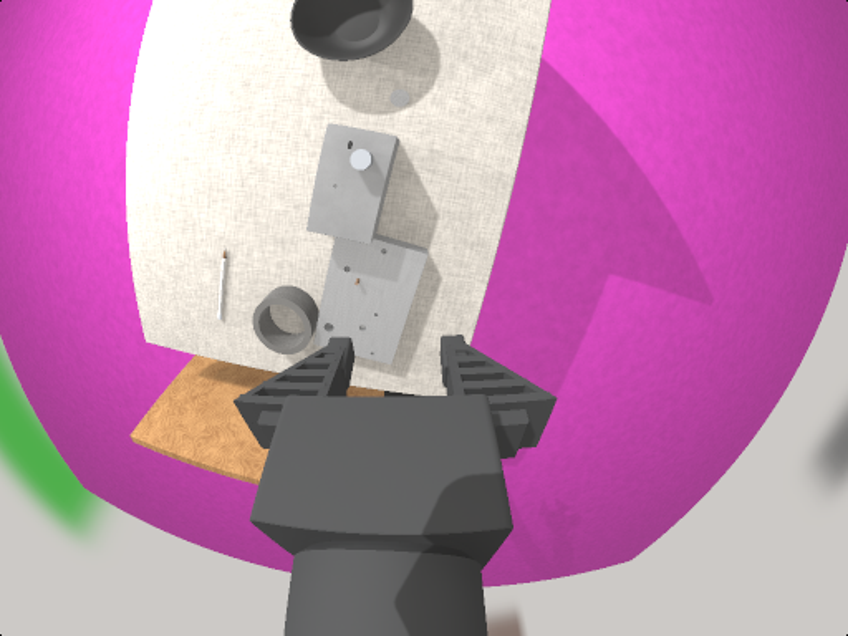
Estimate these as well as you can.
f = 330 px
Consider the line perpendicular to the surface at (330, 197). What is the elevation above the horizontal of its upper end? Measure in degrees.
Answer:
90
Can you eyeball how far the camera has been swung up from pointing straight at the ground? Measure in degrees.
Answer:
27
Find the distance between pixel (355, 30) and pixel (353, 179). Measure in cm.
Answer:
22.9
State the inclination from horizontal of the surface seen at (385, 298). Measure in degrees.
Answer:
0
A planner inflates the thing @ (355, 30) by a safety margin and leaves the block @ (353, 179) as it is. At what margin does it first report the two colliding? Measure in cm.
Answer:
8.4
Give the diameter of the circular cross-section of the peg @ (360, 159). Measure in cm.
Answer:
2.3
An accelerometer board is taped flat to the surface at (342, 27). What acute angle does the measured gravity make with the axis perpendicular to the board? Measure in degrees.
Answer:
1
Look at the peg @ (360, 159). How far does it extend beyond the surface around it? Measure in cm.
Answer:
2.3
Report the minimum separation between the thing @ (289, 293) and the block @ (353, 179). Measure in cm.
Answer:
11.6
